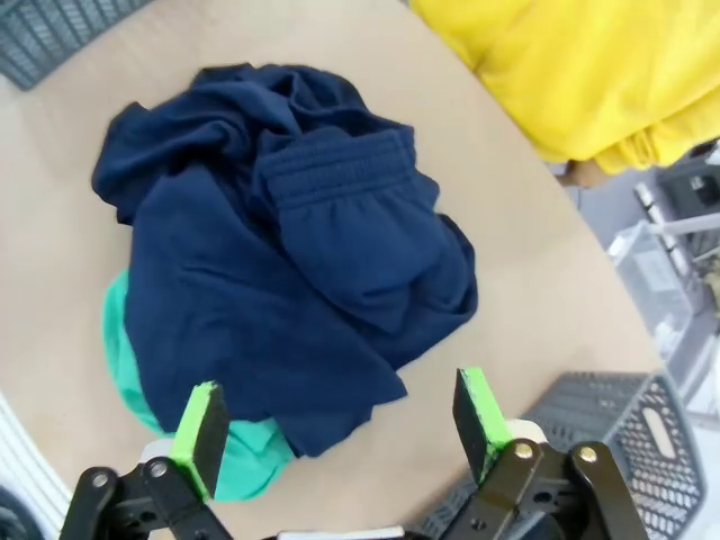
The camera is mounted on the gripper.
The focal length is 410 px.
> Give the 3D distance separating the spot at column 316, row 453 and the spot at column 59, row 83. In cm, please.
About 44.6 cm.
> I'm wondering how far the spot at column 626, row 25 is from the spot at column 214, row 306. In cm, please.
About 45.9 cm.
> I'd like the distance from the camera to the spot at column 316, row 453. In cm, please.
About 28.7 cm.
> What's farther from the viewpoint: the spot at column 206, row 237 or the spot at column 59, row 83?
The spot at column 59, row 83.
